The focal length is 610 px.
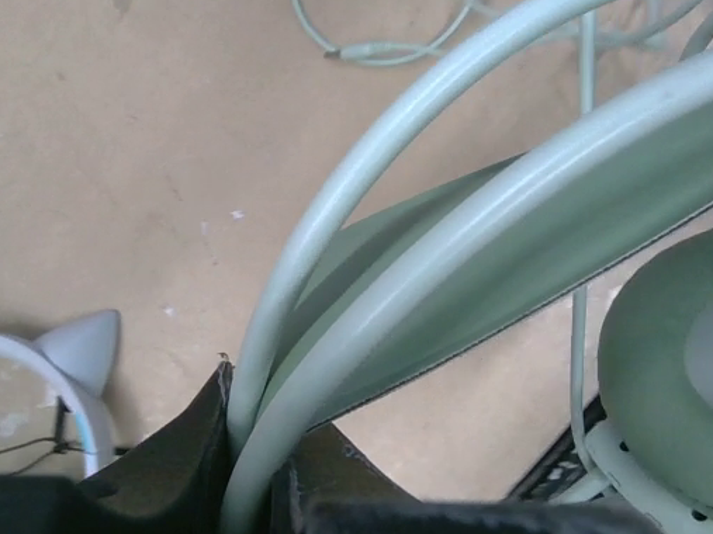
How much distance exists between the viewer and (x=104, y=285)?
1.164ft

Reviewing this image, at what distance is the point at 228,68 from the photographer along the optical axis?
35.7 centimetres

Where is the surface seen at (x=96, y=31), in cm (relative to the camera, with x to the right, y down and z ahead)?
(-15.8, -14.3, 35.2)

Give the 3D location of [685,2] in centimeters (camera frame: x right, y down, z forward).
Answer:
(19.1, -15.5, 37.2)

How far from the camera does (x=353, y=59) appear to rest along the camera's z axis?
36.2cm

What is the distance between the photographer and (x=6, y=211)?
35.1 cm

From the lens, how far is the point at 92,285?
35.4 centimetres

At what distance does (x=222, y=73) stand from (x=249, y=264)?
116 mm

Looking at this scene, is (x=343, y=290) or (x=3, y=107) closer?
(x=343, y=290)

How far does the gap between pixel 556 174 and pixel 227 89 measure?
1.020 ft

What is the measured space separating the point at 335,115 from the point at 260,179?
0.191ft

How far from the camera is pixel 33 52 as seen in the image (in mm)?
350

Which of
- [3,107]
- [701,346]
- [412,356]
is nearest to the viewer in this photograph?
[412,356]

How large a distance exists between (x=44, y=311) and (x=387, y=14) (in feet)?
0.899

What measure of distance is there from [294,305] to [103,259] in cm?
29.2

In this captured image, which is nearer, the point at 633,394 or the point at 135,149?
the point at 633,394

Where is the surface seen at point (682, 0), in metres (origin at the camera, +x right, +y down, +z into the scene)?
(0.190, -0.156, 0.373)

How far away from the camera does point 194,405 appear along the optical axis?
0.112m

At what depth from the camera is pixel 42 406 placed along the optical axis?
353mm

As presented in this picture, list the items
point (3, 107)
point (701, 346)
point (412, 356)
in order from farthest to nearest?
1. point (3, 107)
2. point (701, 346)
3. point (412, 356)

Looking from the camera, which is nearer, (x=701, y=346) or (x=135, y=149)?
(x=701, y=346)

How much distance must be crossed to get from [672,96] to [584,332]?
12.01 inches

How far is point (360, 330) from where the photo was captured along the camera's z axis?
82mm
